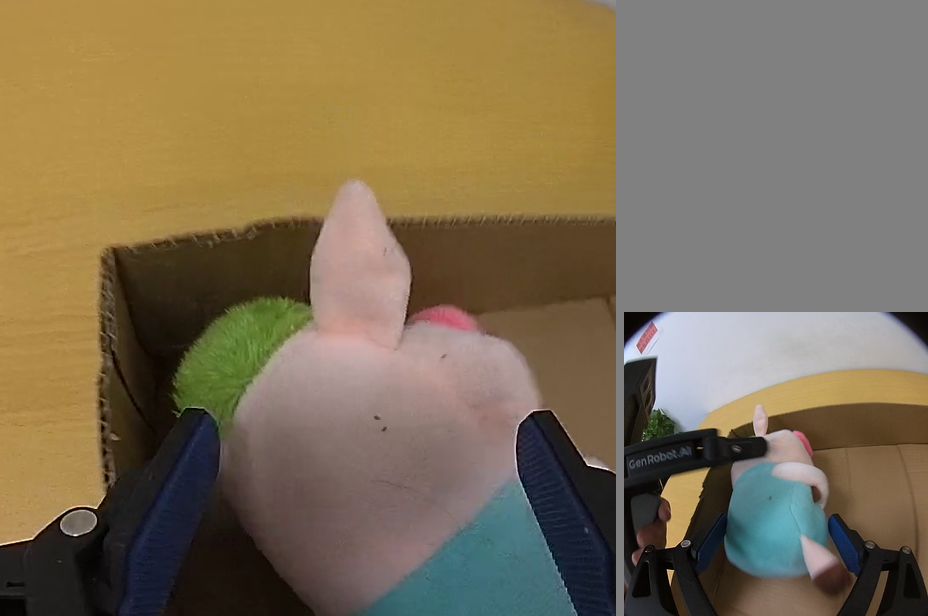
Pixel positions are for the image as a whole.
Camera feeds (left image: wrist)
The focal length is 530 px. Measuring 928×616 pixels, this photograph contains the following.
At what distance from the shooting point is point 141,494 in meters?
0.090

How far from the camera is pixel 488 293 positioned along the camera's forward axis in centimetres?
25.0

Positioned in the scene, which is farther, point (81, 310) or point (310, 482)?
point (81, 310)

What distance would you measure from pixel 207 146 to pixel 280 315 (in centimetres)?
16.6

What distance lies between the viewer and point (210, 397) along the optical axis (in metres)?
0.165

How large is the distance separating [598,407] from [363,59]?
30.6 cm

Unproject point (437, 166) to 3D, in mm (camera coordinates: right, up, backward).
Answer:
(85, 93, -331)

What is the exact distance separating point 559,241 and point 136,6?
0.371 metres

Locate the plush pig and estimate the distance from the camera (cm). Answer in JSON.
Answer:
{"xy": [393, 458], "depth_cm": 14.8}

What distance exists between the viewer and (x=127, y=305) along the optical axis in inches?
7.17

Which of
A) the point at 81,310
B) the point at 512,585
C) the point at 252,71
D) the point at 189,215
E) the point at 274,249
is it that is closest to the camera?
the point at 512,585

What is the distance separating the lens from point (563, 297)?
0.275m

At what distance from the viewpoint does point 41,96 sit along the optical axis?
296mm

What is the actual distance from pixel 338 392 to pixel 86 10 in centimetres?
38.5

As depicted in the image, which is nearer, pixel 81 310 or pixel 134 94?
pixel 81 310

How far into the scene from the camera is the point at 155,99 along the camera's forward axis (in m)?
0.313

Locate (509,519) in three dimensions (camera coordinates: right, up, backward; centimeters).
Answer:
(5.8, -6.4, -13.9)

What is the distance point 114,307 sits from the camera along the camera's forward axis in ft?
0.519
